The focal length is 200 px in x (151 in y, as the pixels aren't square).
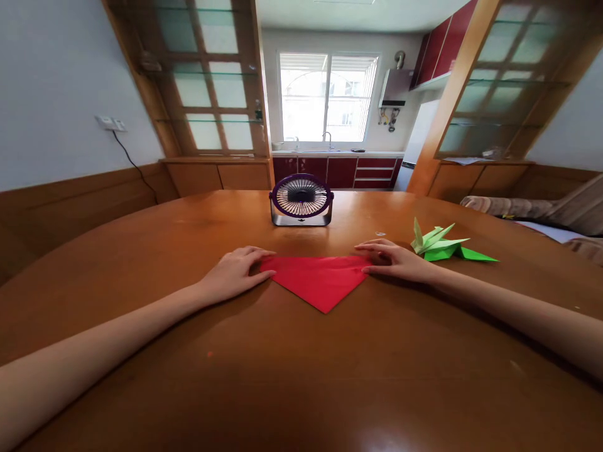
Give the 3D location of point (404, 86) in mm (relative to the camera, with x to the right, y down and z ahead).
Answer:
(1456, -2620, 2802)

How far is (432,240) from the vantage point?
394 mm

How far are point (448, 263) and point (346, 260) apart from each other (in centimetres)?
20.4

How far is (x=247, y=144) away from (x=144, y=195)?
1.013 meters

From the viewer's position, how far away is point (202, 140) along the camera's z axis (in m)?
1.851

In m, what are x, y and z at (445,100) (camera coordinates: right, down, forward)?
(1.164, -1.343, 1.591)

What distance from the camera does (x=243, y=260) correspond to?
0.307 meters

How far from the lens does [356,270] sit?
1.168 ft

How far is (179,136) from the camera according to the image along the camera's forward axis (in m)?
1.828

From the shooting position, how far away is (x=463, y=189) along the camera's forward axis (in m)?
1.840

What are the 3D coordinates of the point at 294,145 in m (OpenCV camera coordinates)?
(-0.101, -1.694, 3.186)

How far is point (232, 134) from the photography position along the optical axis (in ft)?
5.969

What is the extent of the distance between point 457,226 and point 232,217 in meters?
0.663

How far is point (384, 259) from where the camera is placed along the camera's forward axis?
1.303 feet

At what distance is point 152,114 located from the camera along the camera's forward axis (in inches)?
62.07

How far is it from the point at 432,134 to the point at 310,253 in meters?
2.059

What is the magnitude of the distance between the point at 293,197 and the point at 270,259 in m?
0.229

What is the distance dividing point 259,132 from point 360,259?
5.766 feet
